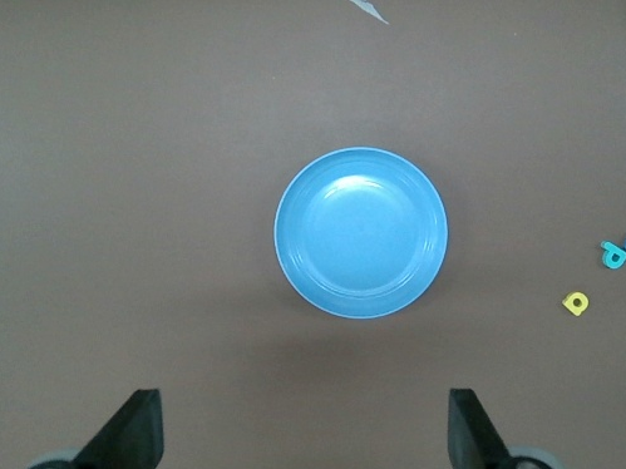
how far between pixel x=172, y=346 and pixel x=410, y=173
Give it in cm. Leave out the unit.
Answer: 35.5
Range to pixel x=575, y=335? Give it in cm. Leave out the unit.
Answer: 57.4
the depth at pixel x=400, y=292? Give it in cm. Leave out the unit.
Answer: 56.4
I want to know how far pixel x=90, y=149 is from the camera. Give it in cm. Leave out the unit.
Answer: 58.9
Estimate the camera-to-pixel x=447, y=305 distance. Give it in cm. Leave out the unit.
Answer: 58.1
